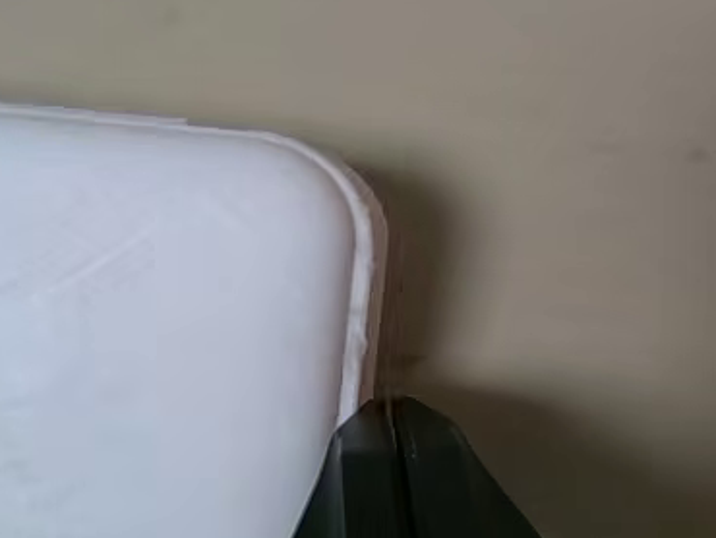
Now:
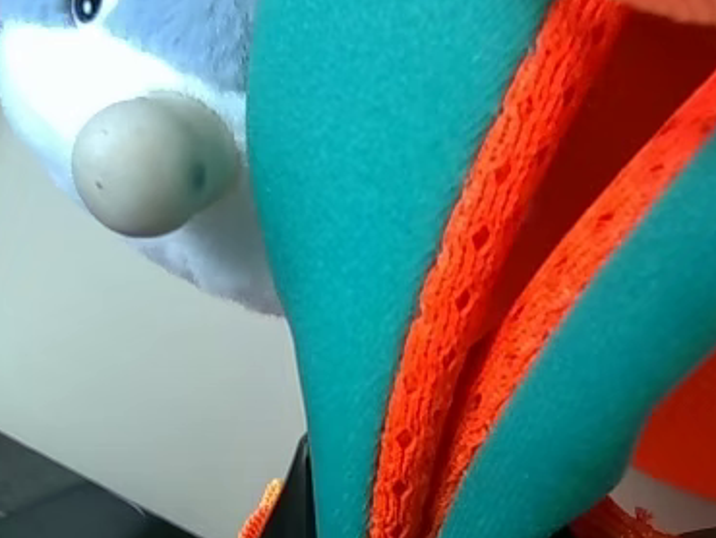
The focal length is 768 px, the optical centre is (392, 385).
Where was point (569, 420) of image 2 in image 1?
out of view
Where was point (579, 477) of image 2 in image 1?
moved
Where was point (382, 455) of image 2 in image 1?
moved
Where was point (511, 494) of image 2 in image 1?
out of view
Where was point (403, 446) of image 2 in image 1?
moved
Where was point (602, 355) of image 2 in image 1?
out of view
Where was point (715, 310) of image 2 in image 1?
out of view
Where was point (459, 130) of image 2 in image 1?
out of view
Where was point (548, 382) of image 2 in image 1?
out of view
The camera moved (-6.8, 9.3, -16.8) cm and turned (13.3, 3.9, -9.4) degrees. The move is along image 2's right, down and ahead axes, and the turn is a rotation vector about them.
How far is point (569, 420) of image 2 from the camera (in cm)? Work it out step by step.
Same point in image 1: out of view, so can't triangulate
Estimated depth ≈ 6.3 cm
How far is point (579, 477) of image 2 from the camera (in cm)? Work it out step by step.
Same point in image 1: it moved, so can't triangulate
Estimated depth ≈ 6.6 cm
